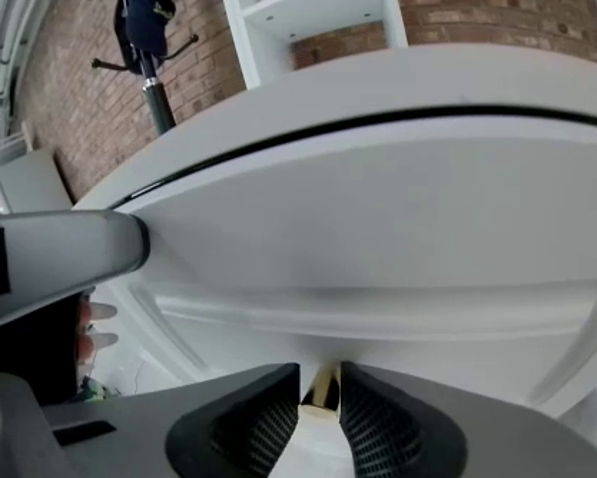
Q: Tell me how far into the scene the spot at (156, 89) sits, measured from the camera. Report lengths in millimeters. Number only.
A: 436
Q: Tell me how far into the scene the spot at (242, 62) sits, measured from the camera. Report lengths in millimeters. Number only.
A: 361
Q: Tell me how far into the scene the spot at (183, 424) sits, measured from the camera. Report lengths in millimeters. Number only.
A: 47
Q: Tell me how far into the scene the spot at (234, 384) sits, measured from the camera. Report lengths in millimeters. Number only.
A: 74
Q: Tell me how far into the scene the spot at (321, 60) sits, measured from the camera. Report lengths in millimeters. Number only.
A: 561
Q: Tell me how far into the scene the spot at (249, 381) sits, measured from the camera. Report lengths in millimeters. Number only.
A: 78
